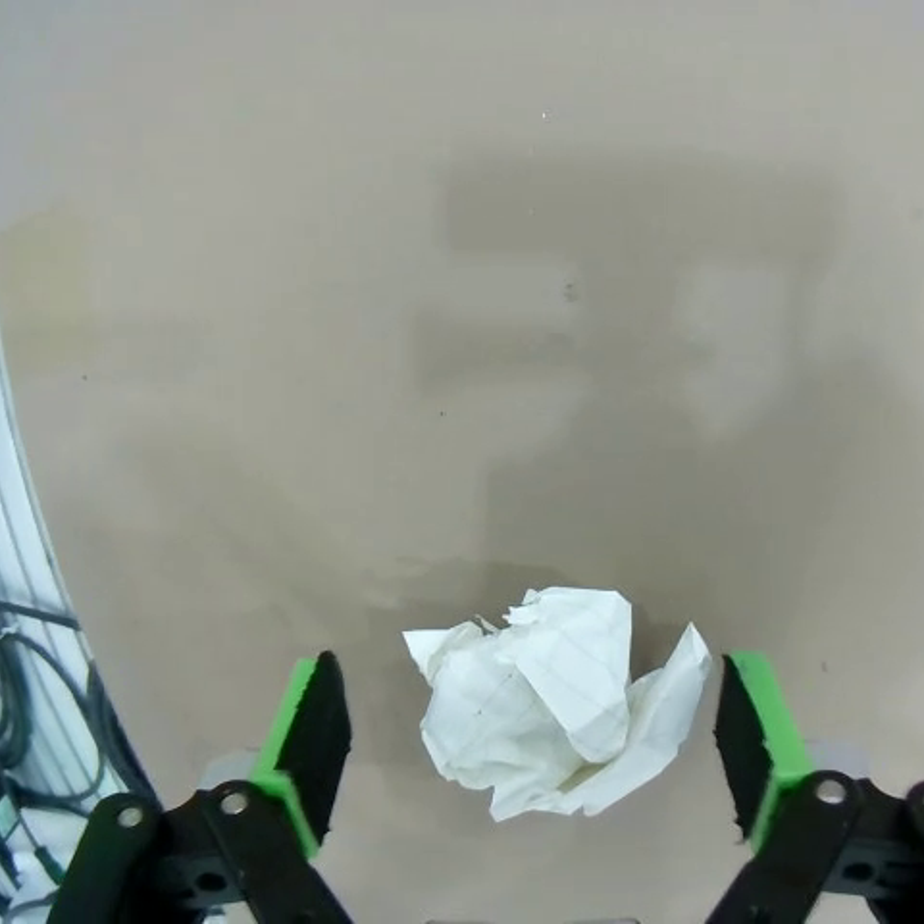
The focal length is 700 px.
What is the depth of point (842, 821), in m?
0.08
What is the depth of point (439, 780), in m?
0.17
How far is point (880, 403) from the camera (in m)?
0.13
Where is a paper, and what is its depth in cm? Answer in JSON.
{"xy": [536, 720], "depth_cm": 13.3}
